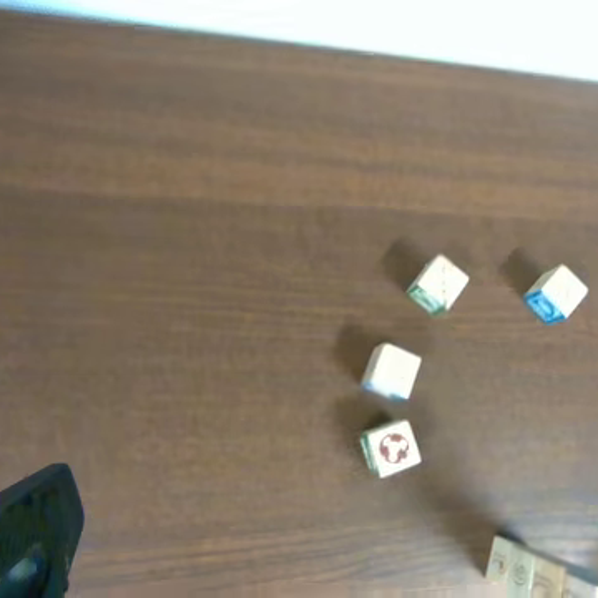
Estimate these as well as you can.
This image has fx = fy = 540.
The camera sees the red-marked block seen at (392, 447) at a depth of 36.7 centimetres.
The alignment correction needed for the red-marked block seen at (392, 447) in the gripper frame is 3.1 centimetres right and 17.9 centimetres down.
